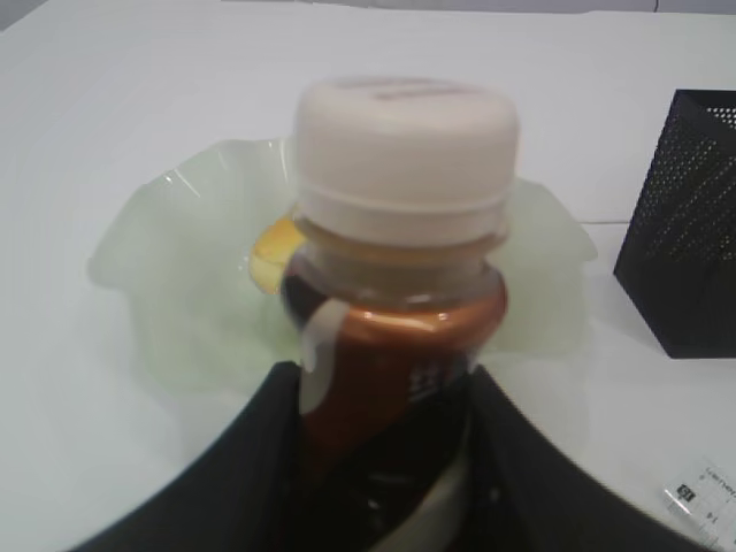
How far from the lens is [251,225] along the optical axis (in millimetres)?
319

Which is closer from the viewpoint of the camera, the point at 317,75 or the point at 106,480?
the point at 106,480

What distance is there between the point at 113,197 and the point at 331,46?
405mm

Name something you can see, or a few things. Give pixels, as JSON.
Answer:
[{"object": "brown swirled plastic coffee bottle", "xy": [391, 334]}]

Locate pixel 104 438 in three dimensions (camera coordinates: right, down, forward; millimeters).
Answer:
(-104, 72, 225)

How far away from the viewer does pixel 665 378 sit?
0.264 metres

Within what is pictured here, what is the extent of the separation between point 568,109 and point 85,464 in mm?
504

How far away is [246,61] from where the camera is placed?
0.631 m

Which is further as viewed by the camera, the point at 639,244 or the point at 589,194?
the point at 589,194

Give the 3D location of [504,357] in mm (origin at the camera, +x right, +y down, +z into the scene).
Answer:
(58, 43, 242)

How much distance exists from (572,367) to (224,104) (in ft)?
1.300

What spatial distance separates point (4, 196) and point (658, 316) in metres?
0.403

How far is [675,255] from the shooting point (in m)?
0.279

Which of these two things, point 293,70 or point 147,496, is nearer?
point 147,496

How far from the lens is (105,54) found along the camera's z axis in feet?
2.064

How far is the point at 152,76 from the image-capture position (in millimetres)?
576

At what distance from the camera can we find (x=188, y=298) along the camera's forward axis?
25.8 centimetres

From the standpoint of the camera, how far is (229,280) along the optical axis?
0.290 meters
